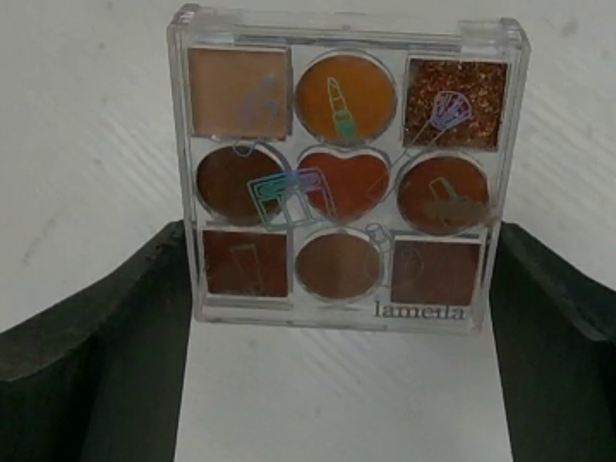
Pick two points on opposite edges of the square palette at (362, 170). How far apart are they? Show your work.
Real span: about 6.5 cm
Endpoints: (180, 163), (507, 177)
Apparent span = sqrt((507 - 180)^2 + (177 - 163)^2) = 327 px
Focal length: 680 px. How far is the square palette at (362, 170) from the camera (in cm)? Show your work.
Distance = focal length * real span / apparent span = 680 * 6.5 / 327 = 13.5 cm
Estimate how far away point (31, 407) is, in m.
0.067
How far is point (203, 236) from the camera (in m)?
0.141
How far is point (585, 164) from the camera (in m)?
0.231
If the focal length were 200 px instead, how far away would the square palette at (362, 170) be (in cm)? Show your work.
Distance = focal length * real span / apparent span = 200 * 6.5 / 327 = 4.0 cm
